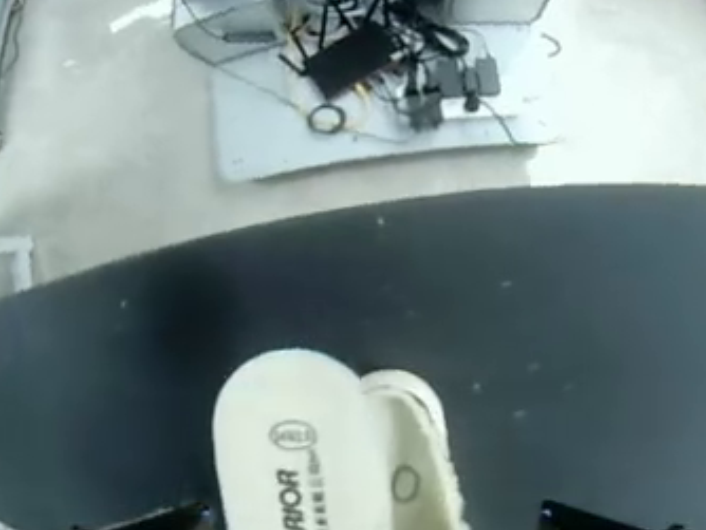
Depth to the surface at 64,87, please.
118.7 cm from the camera.
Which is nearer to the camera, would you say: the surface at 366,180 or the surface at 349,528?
the surface at 349,528
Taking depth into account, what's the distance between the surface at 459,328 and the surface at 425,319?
Roughly 2.5 cm in a straight line.
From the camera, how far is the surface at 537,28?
I'd estimate 90.7 cm.
